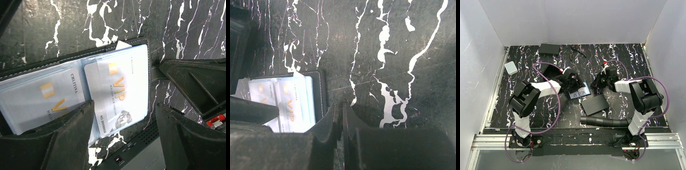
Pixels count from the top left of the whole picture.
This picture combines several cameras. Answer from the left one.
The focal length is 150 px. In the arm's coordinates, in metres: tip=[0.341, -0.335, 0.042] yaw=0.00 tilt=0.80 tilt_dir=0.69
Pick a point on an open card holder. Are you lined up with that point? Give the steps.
Open card holder: pixel (32, 69)
Going straight down, the gripper lands at: (114, 98)
Offset right in the picture ≈ -0.066 m
Offset up in the picture ≈ 0.041 m
Picture right, in the arm's axes = (cos(yaw), sin(yaw)) = (cos(0.00), sin(0.00)) = (1.000, 0.000)
Picture up, in the arm's axes = (-sin(yaw), cos(yaw)) = (0.000, 1.000)
Move = offset right × picture right + offset up × picture up = -0.066 × (1.000, 0.000) + 0.041 × (0.000, 1.000) = (-0.066, 0.041) m
Target = tip + move = (0.341, -0.335) + (-0.066, 0.041) = (0.275, -0.294) m
Distance to move = √((-0.066)² + 0.041²) = 0.078 m
Lined up (within 0.02 m)? 0.078 ≥ 0.02, so no
